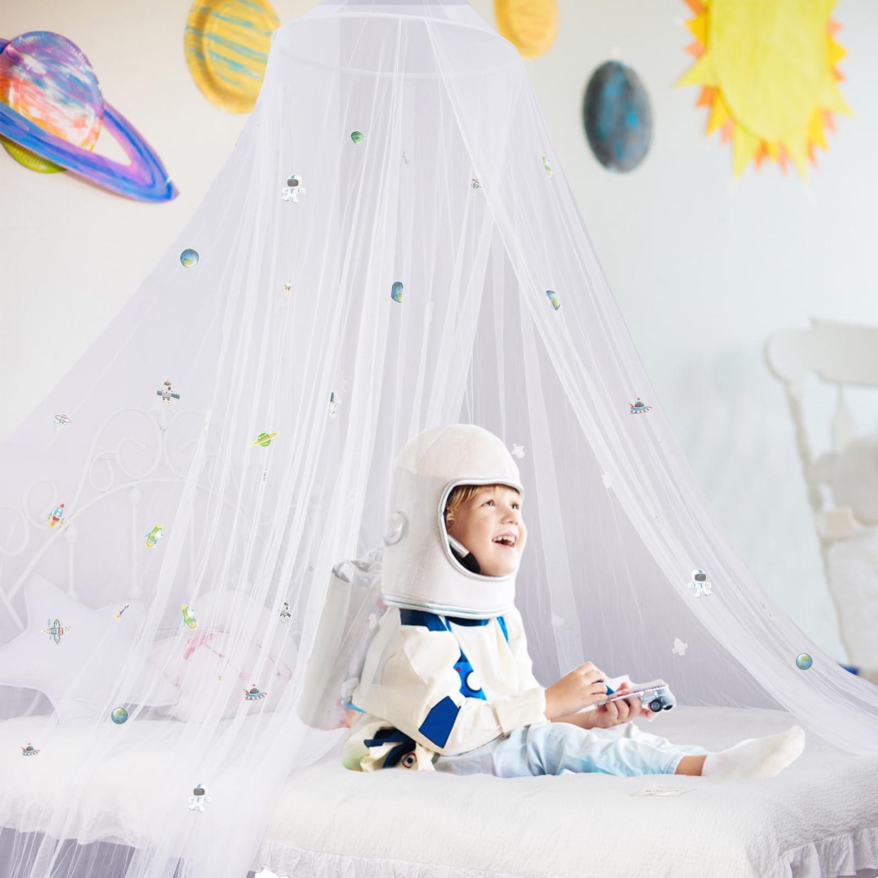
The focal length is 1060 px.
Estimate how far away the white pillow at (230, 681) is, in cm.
217.8
